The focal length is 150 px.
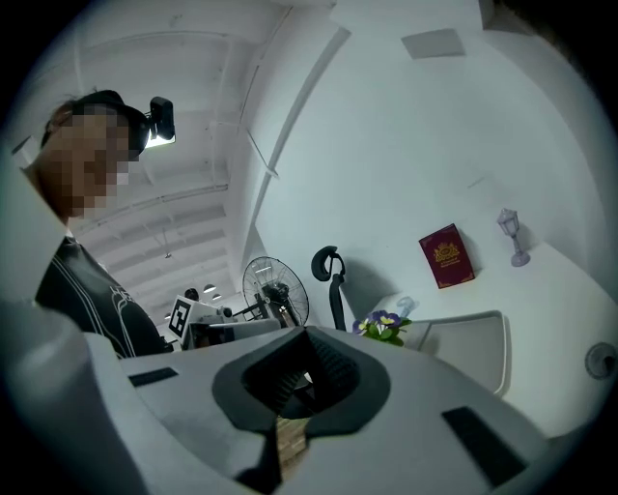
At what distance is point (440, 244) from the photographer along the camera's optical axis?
43.4cm

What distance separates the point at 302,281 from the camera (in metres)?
1.433

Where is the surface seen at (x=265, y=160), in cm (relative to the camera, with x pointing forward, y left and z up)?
(122.8, 41.9, 84.9)

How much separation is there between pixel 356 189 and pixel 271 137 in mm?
923

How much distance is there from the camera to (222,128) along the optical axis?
1448mm

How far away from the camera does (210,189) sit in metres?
2.328

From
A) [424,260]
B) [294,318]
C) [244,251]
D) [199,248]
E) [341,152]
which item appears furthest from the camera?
[199,248]

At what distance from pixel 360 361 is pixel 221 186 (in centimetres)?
318.8

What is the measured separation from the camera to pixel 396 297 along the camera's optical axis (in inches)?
25.66

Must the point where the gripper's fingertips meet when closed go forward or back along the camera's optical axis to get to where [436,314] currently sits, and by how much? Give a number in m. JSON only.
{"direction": "forward", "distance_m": 0.246}

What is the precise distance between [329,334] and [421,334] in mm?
387

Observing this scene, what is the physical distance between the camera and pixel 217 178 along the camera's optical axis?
2.248 metres

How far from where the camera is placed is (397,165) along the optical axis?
1.686 feet

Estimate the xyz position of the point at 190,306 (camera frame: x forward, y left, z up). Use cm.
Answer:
(16.8, 17.1, -8.3)

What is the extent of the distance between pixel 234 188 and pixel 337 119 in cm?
217.1

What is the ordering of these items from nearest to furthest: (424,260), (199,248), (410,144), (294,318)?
(410,144) → (424,260) → (294,318) → (199,248)

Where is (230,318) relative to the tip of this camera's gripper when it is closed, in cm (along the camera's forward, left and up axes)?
(11.7, 13.1, -6.8)

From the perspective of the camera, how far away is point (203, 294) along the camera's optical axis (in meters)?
4.706

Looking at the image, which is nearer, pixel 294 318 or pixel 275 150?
pixel 275 150

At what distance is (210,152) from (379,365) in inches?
113.77

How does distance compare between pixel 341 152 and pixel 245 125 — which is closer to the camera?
pixel 341 152

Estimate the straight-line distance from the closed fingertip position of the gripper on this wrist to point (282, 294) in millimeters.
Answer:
1253

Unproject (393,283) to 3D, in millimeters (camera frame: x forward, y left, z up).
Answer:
(689, -439, -179)

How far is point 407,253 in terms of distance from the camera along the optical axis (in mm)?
593

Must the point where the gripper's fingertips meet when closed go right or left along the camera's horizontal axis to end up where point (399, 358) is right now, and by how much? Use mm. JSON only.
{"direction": "right", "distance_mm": 54}

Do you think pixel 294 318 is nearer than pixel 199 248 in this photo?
Yes

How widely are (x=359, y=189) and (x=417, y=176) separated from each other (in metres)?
0.286
